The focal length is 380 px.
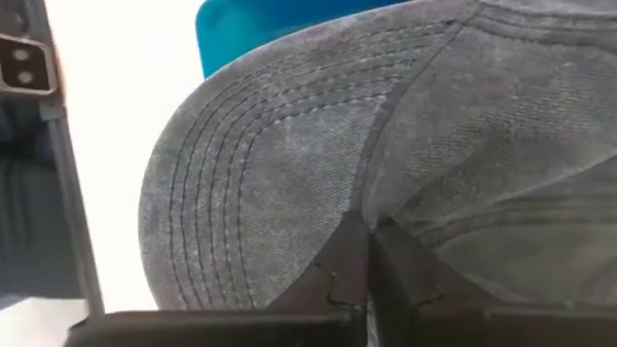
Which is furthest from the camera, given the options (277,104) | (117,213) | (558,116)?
(117,213)

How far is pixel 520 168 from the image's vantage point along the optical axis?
0.328ft

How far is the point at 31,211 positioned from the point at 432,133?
29.15 inches

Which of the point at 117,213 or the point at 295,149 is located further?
the point at 117,213

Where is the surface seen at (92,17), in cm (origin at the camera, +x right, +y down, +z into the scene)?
(-18.9, -13.7, 33.9)

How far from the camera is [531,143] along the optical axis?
9.8 centimetres

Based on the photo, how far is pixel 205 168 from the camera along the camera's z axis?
120 mm

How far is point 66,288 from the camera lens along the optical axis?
0.66m

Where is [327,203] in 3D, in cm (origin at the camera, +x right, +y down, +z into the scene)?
(0.6, 0.9, 11.3)

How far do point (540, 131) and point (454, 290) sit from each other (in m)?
0.06

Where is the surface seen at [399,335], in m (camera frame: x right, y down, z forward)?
(0.017, 0.030, 0.070)

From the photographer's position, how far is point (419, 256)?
0.251ft

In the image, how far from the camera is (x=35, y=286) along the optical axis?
662 millimetres

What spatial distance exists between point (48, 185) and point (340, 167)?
0.71 m

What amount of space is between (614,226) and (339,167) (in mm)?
85

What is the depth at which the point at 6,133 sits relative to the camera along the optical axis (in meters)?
0.71

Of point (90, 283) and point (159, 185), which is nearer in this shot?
point (159, 185)

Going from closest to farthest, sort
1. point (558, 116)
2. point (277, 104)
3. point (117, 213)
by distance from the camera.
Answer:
point (558, 116) → point (277, 104) → point (117, 213)

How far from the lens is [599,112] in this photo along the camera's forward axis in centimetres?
9.4

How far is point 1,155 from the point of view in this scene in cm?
70.5

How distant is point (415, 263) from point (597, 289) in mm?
83

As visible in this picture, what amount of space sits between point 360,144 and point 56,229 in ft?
2.25
